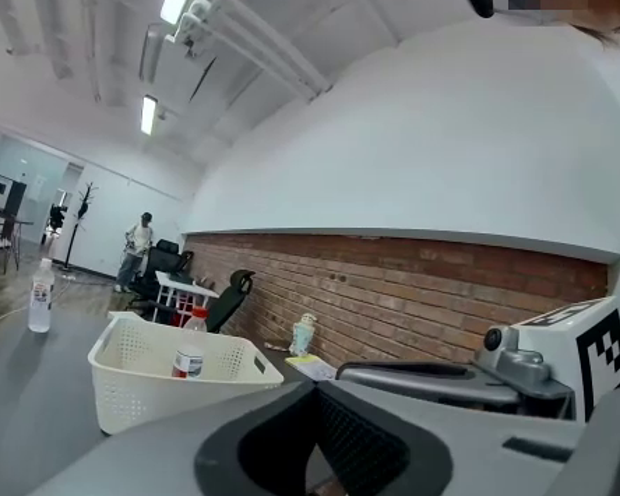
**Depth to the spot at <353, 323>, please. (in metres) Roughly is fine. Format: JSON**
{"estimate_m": 0.94}

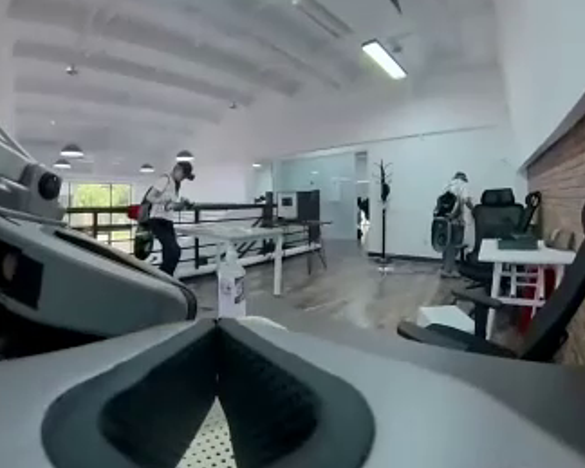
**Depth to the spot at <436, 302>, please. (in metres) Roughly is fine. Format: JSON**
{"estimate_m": 2.96}

